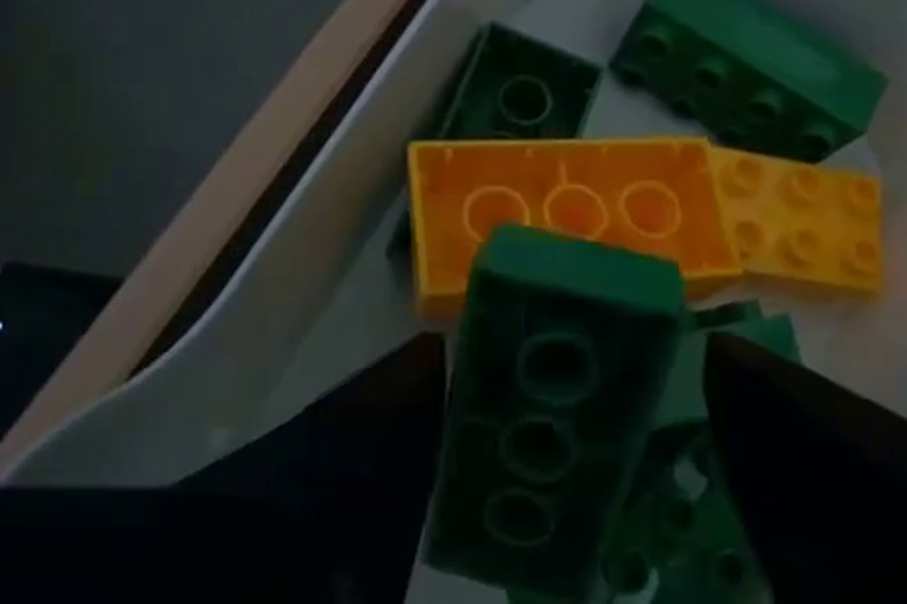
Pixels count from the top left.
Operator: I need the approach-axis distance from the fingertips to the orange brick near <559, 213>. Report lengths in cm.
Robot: Approx. 2.5 centimeters.
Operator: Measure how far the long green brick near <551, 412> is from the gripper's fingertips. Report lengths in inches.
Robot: approx 0.7 inches
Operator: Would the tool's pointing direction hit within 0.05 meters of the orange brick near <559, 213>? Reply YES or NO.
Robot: YES.
